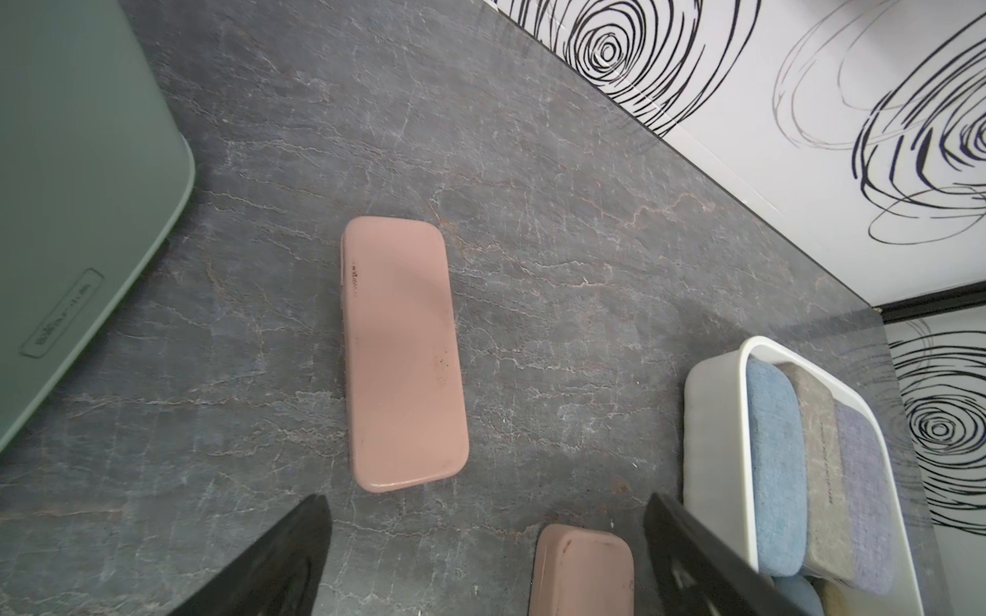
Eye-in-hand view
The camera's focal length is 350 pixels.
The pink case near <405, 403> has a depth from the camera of 20.9 cm.
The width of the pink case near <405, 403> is 6.8 cm.
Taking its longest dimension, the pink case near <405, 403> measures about 16.1 cm.
